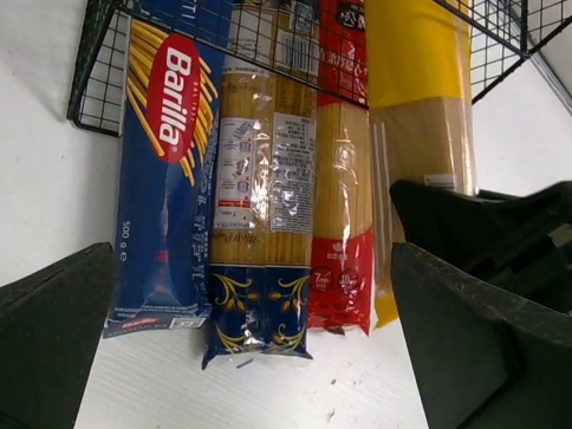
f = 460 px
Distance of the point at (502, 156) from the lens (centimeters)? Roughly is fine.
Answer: 56 cm
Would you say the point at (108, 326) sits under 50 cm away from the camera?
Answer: yes
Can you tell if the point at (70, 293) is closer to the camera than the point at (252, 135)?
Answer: yes
